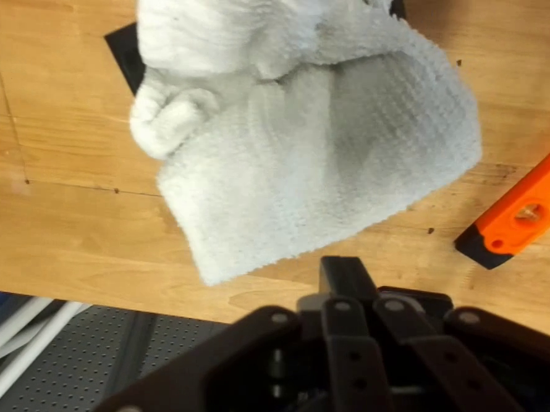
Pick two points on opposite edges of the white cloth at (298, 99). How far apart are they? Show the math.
Physical size ≈ 14.1 cm
Endpoints: (147, 152), (440, 50)
Size in the image = √((440 − 147)² + (152 − 50)²) = 310 px
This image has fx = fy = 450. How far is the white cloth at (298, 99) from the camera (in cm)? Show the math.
Distance from the camera = focal length × physical size / size in the image = 450 × 14.1 / 310 = 20.5 cm
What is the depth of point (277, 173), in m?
0.207
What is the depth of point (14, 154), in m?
0.412
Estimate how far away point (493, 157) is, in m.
0.359
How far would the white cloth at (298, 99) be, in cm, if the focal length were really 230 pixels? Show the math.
Distance from the camera = focal length × physical size / size in the image = 230 × 14.1 / 310 = 10.5 cm
